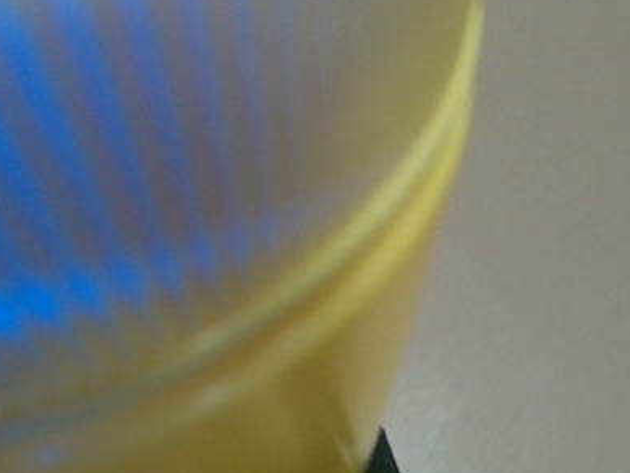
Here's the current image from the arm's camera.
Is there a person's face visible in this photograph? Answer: No, there is no face visible in the photograph.
Please report the distance between the lens and the point at x=156, y=242. Give it in mm. No need to be exact. Reply in plain English. Answer: 157 mm from the camera.
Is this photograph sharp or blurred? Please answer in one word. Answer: Blurred
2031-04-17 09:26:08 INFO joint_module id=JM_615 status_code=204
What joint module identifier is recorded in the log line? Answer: The recorded joint module identifier is JM_615.
Point x=47, y=391 or point x=156, y=211, farther from camera? Reply in plain English. Answer: Point x=156, y=211 lies farther out.
Depth-wise, how much farther is point x=404, y=217 than point x=200, y=452? Give it in mm. No need to be exact. Reply in plain English. Answer: Point x=404, y=217 is farther by 75 mm.
what is distance between the point at x=156, y=242 and point x=404, y=217
Give it in mm. No need to be exact. Reply in plain English. Answer: Best guess: 79 mm.
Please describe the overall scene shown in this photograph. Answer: The photograph is a blurry close-up of a yellow, translucent-looking object with a curved, ridged rim and bluish stripes. Behind it is a plain greyish-beige surface, and a small dark pointed shape is visible at the bottom edge.
